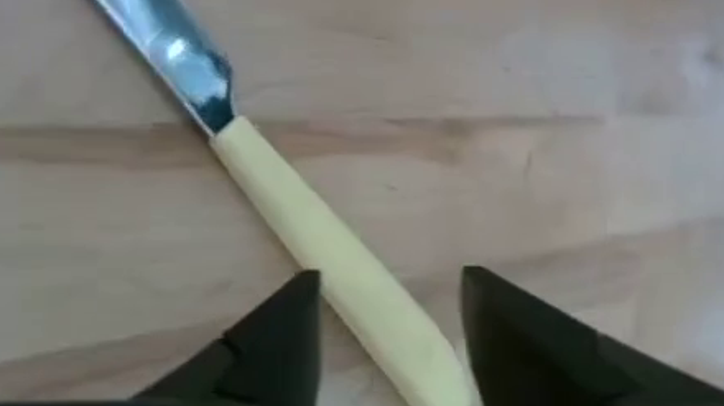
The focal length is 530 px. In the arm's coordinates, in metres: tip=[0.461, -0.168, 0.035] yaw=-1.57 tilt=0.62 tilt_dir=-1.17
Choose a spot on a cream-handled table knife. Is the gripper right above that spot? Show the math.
Cream-handled table knife: pixel (303, 212)
Spot straight below the gripper: (320, 259)
Error right in the picture ≈ -0.003 m
Error up in the picture ≈ 0.012 m
Picture right, in the arm's axes = (cos(yaw), sin(yaw)) = (cos(-1.57), sin(-1.57)) = (0.001, -1.000)
Picture up, in the arm's axes = (-sin(yaw), cos(yaw)) = (1.000, 0.001)
Move = error right × picture right + error up × picture up = -0.003 × (0.001, -1.000) + 0.012 × (1.000, 0.001) = (0.012, 0.003) m
New position = tip + move = (0.461, -0.168) + (0.012, 0.003) = (0.473, -0.165) m
Length of the move = √(0.012² + 0.003²) = 0.012 m
Lined up (within 0.02 m)? 0.012 < 0.02, so yes
